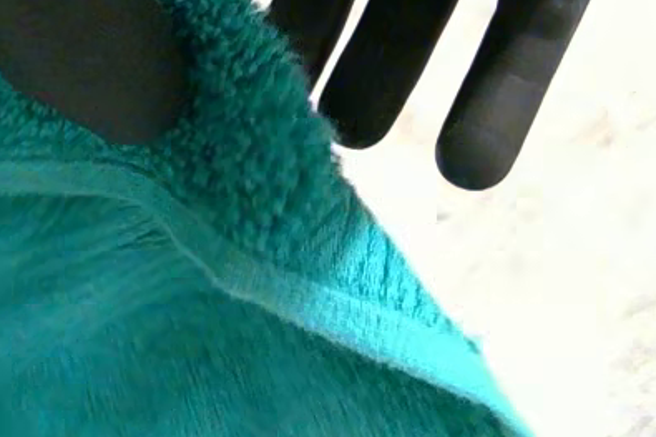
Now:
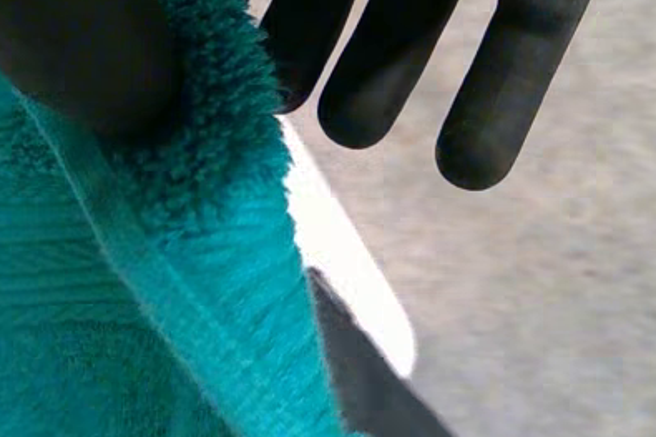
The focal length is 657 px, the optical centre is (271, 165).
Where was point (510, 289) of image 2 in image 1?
[634, 376]
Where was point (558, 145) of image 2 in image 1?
[646, 190]
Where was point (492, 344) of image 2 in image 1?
out of view
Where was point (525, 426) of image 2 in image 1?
out of view
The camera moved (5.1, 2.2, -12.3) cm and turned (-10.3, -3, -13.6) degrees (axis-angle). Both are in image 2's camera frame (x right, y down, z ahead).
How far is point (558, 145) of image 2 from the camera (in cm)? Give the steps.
In image 1: (646, 190)
Lens distortion: small
Corrected for the turn = (646, 190) rotated by (10.3, 3, 13.6) degrees = (689, 166)
Shift in x = 689 - 558 = 131 px
Pixels from centre = 689 - 271 = 418 px
Depth = (focal length * move right - pixels from centre * move ahead) / shift = (657 * 5.1 - 418 * (-12.3)) / 131 = (3350.7 - (-5141.4)) / 131 = 8492.1 / 131 = 64.8 cm
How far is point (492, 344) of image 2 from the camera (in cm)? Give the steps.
In image 1: out of view, so can't triangulate
Estimated depth ≈ 74.3 cm
